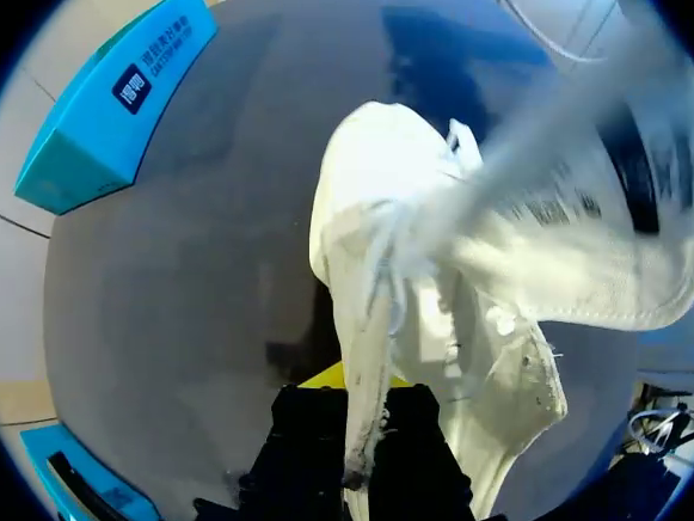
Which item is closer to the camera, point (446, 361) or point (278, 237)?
point (446, 361)

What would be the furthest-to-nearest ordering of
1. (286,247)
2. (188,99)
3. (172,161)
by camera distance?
(188,99) > (172,161) > (286,247)

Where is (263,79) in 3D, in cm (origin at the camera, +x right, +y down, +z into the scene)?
(-10.0, -21.1, 22.8)

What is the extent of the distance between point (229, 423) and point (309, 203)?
19.1cm

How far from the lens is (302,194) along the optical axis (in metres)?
0.19

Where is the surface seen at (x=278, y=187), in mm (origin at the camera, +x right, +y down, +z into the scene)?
(-56, -60, 195)

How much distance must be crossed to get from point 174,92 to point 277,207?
289mm

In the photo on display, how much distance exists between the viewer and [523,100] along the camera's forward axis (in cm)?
21.0

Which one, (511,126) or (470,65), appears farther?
(470,65)

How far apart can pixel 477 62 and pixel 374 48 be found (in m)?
0.14

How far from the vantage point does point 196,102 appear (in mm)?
230

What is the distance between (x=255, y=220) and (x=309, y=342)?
10.3 cm

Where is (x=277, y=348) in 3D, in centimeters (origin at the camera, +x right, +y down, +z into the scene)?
(-5.0, 6.3, 17.0)

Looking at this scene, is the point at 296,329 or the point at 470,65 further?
the point at 470,65

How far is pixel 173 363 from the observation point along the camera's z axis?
0.555 ft

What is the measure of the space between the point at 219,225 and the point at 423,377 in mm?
197

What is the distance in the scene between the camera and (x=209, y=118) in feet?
0.72

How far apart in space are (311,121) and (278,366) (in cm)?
21.0

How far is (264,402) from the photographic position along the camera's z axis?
162 mm

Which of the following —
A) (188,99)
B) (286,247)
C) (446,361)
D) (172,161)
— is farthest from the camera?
(188,99)

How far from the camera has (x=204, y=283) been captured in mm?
182

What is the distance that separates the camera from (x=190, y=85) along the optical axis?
241 mm

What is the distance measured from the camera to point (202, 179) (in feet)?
0.67
